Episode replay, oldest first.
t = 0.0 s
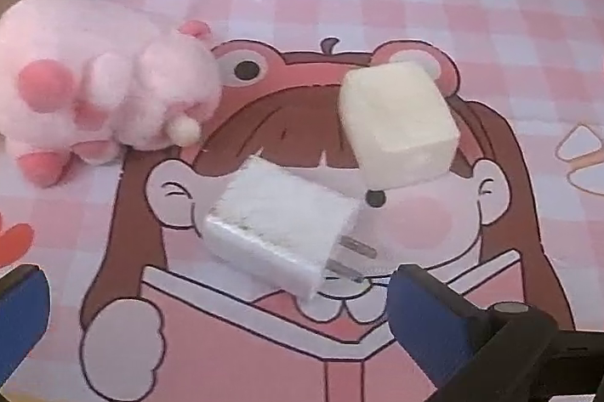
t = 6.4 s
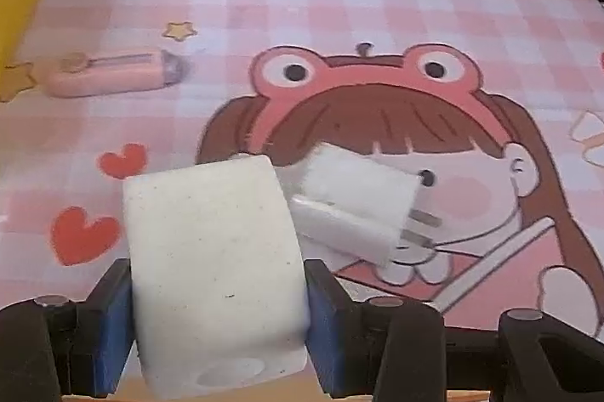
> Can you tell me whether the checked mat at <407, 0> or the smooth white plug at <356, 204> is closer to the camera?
The smooth white plug
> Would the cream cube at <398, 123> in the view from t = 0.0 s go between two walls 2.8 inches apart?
Yes
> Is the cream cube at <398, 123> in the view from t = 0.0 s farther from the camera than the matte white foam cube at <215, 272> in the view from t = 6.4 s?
Yes
